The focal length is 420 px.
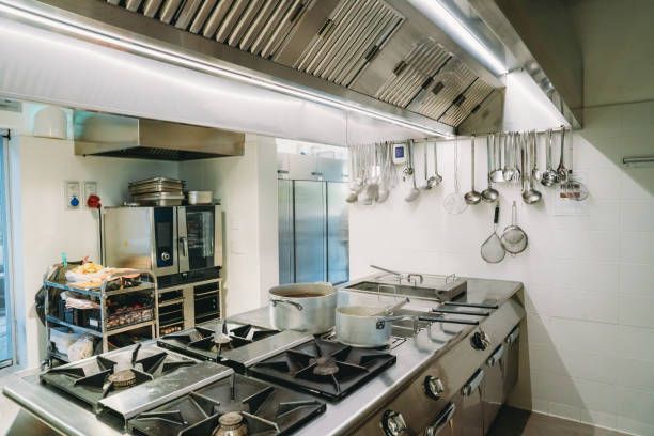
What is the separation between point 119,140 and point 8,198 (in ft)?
3.98

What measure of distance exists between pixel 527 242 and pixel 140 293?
286cm

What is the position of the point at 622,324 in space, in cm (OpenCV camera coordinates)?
(168, 60, 240)

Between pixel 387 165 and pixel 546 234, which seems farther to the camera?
pixel 387 165

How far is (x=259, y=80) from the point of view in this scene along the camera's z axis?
4.25 feet

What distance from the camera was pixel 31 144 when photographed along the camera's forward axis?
355 centimetres

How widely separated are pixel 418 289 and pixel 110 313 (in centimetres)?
226

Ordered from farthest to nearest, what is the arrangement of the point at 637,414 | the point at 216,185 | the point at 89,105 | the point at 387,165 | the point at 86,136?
the point at 216,185
the point at 86,136
the point at 387,165
the point at 637,414
the point at 89,105

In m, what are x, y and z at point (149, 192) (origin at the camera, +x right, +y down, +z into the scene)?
(-1.62, -0.23, 3.86)

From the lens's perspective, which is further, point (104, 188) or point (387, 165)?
point (104, 188)

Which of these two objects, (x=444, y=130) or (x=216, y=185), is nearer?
(x=444, y=130)

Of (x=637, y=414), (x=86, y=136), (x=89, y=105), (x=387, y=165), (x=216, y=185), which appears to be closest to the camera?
(x=89, y=105)

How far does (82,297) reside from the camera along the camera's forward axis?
3.18 m

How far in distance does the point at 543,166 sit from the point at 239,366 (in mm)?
2160

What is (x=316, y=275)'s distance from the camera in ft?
16.2

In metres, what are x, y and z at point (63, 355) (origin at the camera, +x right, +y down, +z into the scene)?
(-2.09, 1.09, 3.36)

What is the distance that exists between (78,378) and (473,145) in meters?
2.48

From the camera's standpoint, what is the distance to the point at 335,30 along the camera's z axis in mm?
1314

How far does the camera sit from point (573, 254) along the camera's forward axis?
8.25 ft

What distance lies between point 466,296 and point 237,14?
1.89 m

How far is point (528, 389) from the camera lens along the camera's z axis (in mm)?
2695

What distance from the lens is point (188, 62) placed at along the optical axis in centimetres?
111

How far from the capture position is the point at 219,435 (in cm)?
91
